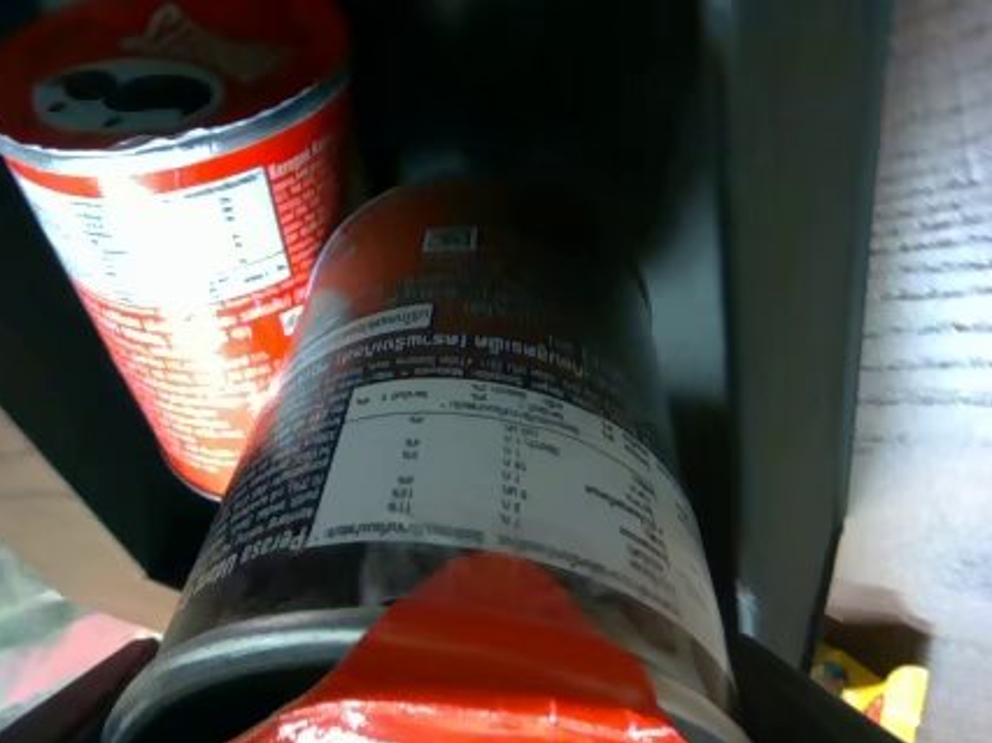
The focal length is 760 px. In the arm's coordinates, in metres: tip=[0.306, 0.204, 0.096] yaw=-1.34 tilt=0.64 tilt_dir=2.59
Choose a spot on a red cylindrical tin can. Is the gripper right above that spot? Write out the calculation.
Red cylindrical tin can: at (196, 152)
Going straight down, the gripper lands at: (671, 237)
Error right in the image ≈ -0.065 m
Error up in the image ≈ 0.032 m
Image right, in the arm's axes = (cos(yaw), sin(yaw)) = (cos(-1.34), sin(-1.34)) = (0.229, -0.973)
Image up, in the arm's axes = (-sin(yaw), cos(yaw)) = (0.973, 0.229)
Move = error right * image right + error up * image up = -0.065 * (0.229, -0.973) + 0.032 * (0.973, 0.229) = (0.016, 0.071) m
New position = tip + move = (0.306, 0.204) + (0.016, 0.071) = (0.322, 0.275) m
Distance to move = sqrt(0.016^2 + 0.071^2) = 0.073 m
Lined up (within 0.02 m)? 0.073 >= 0.02, so no
